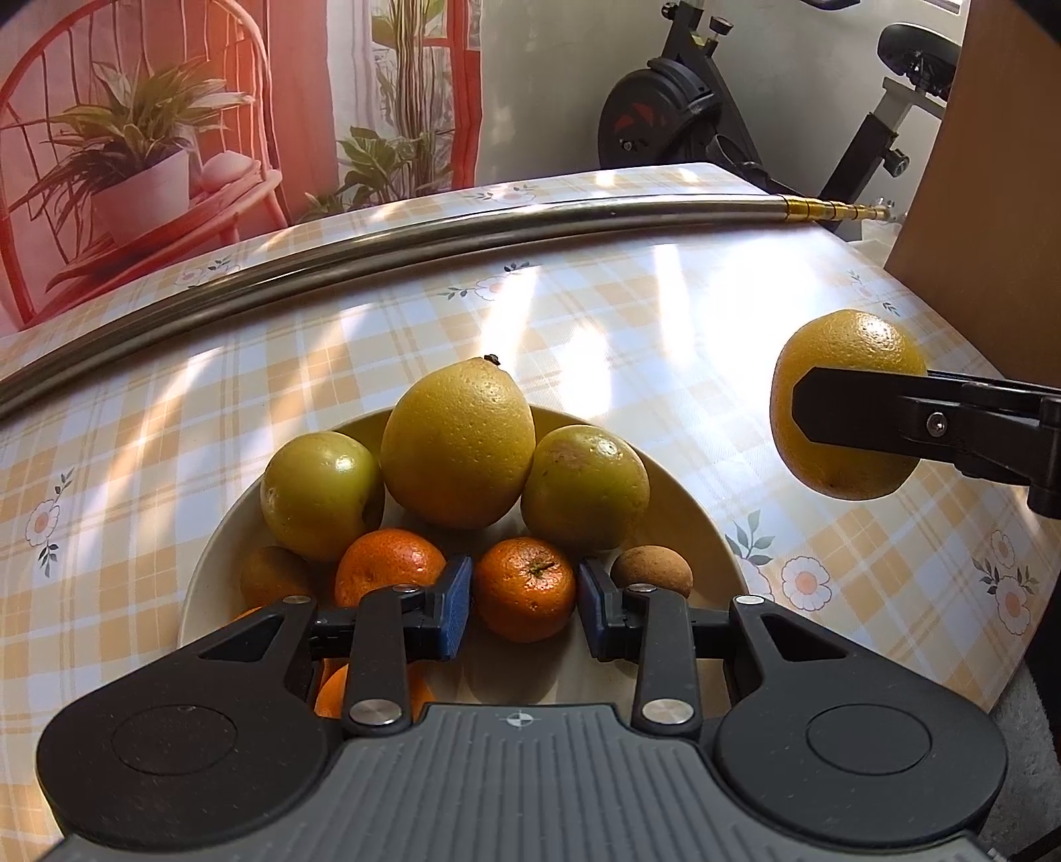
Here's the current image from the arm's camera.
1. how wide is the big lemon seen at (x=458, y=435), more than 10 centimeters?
No
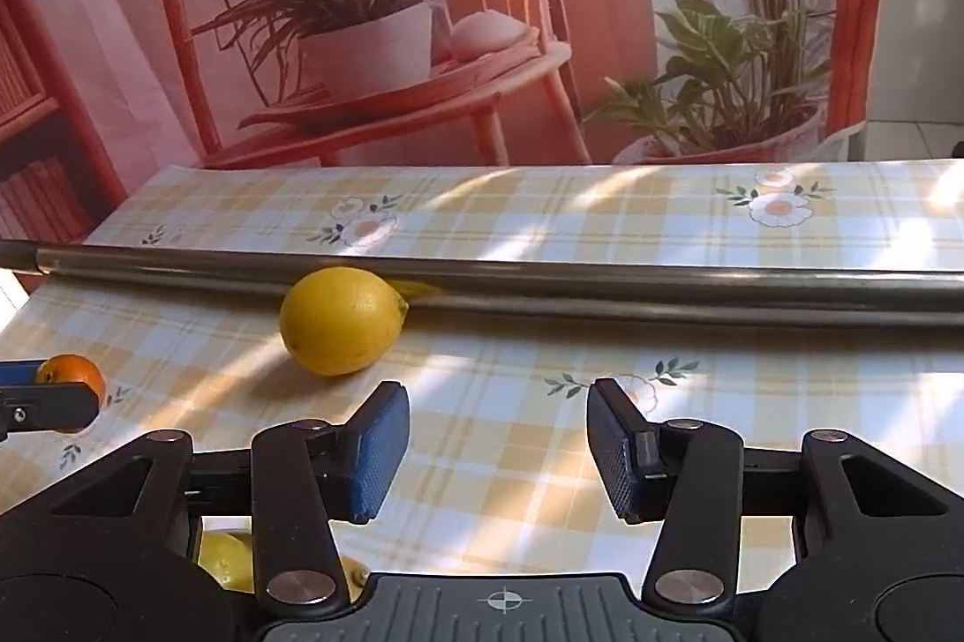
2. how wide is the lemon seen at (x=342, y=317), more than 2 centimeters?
Yes
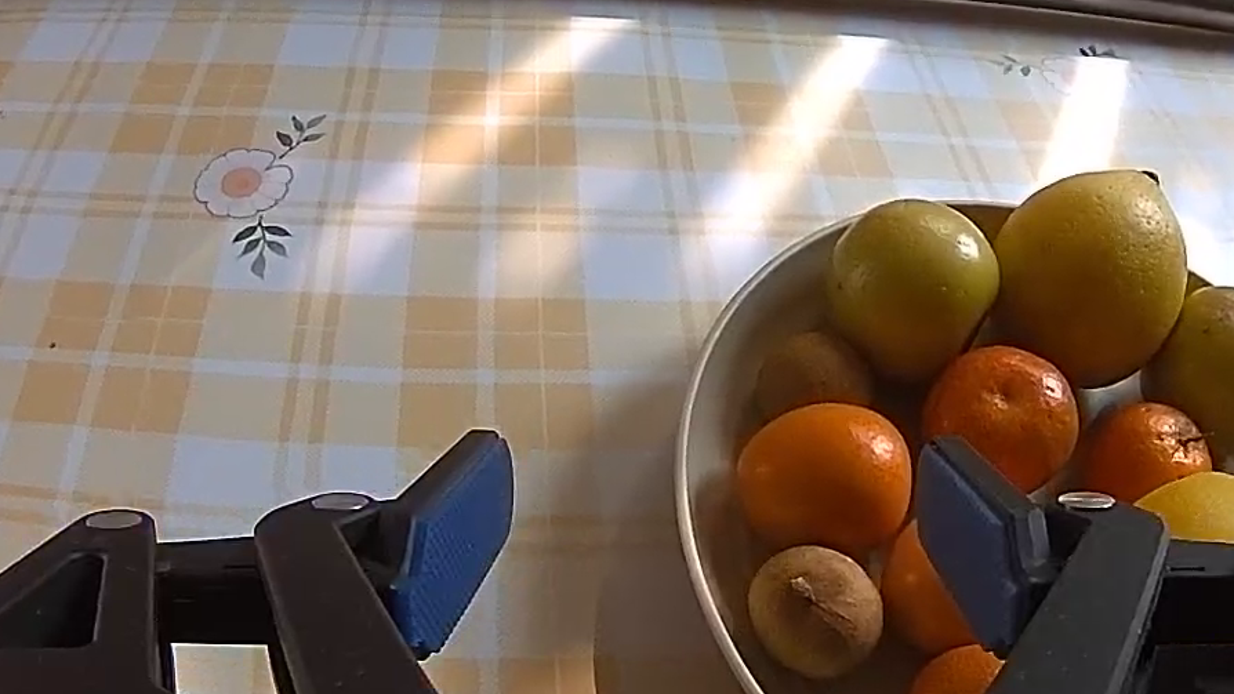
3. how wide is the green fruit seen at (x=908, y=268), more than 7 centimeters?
No
